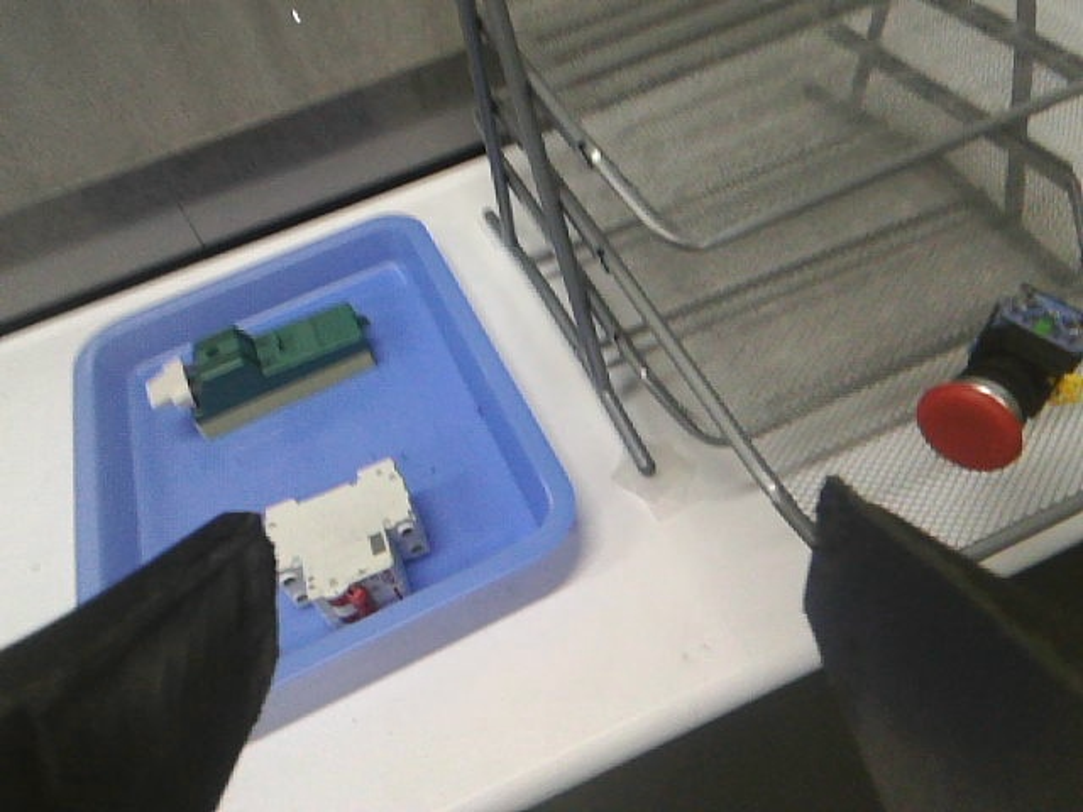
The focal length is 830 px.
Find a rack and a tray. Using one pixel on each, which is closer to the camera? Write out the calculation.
Rack: at (769, 210), depth ≈ 36.0 cm
Tray: at (437, 406), depth ≈ 52.6 cm
Compare the depths: 36.0 < 52.6
Answer: rack
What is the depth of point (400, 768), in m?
0.382
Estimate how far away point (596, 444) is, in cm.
48.8
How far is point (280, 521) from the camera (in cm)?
44.0
